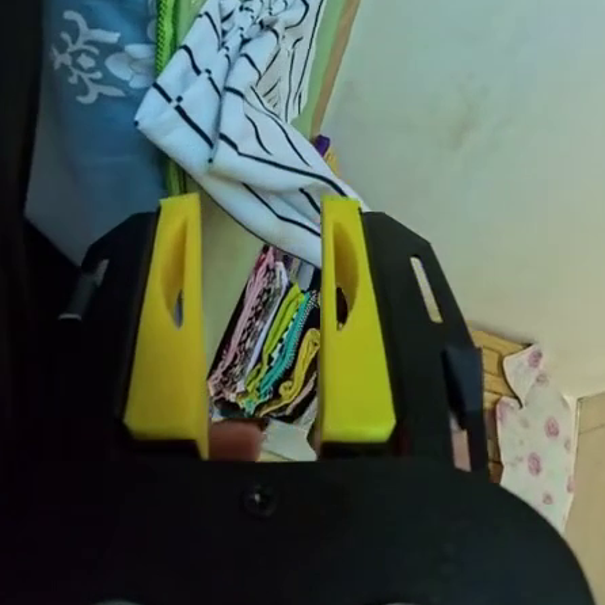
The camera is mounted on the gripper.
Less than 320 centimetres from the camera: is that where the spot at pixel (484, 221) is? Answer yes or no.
yes
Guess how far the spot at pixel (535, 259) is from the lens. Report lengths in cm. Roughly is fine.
About 165 centimetres.
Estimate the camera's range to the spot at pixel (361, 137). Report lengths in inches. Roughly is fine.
I'd say 55 inches.
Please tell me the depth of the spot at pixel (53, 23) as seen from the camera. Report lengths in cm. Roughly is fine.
17 centimetres or so.
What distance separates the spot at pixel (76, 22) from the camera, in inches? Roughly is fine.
Around 7 inches.
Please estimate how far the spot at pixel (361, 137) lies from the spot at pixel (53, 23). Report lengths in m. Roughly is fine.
Roughly 1.38 metres.
